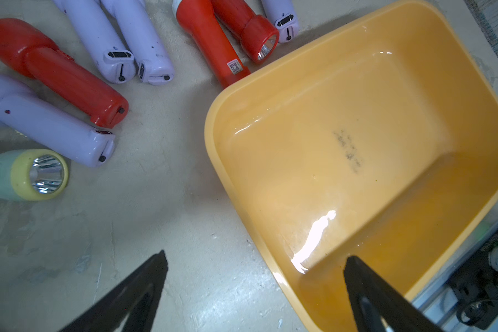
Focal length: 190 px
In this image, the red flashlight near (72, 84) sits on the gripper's left.
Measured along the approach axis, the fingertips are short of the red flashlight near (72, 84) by 0.138 m.
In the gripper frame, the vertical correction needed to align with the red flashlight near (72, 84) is 0.068 m up.
